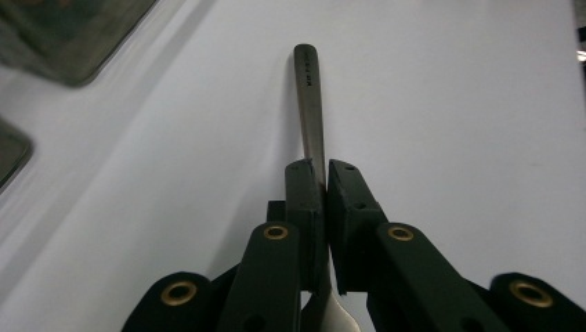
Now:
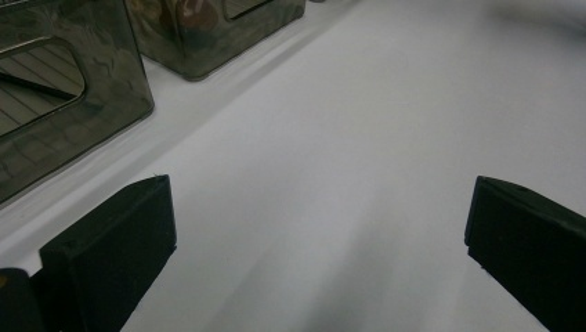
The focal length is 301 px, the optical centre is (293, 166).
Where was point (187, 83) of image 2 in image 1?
[71, 91]
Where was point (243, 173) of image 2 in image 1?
[183, 211]
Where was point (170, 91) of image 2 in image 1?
[52, 109]
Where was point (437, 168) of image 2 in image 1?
[412, 136]
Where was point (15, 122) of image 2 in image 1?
out of view
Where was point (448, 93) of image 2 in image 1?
[408, 25]
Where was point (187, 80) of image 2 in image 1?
[70, 87]
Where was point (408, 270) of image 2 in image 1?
hidden
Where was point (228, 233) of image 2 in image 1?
hidden
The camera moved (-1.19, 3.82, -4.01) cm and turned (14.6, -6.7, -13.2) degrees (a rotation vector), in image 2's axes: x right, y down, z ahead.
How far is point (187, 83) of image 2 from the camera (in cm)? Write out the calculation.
In image 1: (71, 91)
Lens distortion: small
Without the rotation = (71, 91) rotated by (-14.6, 6.7, 13.2) degrees = (141, 132)
Parallax in y = 132 − 83 = 49 px
Pixels from centre = 132 − 166 = -34 px
Depth = (focal length × move down − pixels from centre × move ahead) / parallax = (301 × 3.82 − (-34) × (-4.01)) / 49 = (1149.82 − 136.34) / 49 = 1013.48 / 49 = 20.7 cm
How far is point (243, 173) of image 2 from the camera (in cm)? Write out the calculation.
In image 1: (183, 211)
Lens distortion: small
Without the rotation = (183, 211) rotated by (-14.6, 6.7, 13.2) degrees = (199, 266)
Parallax in y = 266 − 173 = 93 px
Pixels from centre = 266 − 166 = 100 px
Depth = (focal length × move down − pixels from centre × move ahead) / parallax = (301 × 3.82 − 100 × (-4.01)) / 93 = (1149.82 − (-401)) / 93 = 1550.82 / 93 = 16.7 cm
